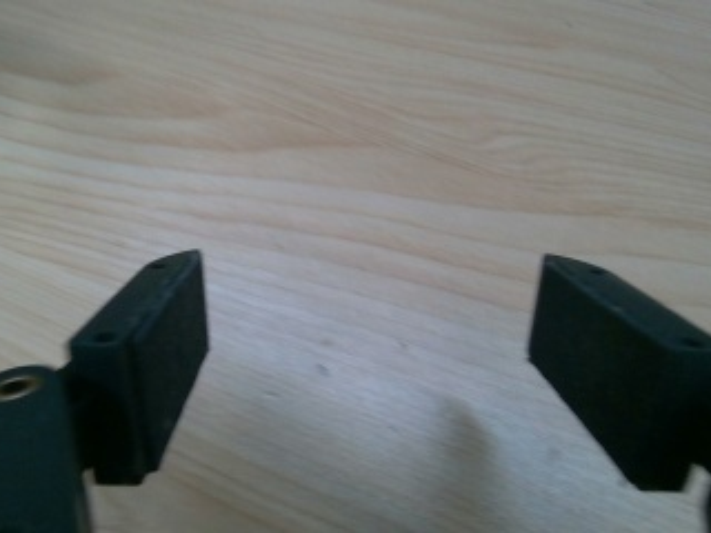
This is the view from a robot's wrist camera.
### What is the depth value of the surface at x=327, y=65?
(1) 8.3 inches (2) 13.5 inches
1

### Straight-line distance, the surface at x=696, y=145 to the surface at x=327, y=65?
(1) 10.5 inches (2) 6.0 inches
2

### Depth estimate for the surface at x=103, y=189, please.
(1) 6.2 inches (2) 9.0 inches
1

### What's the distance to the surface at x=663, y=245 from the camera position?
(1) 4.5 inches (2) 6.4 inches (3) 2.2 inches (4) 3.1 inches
2

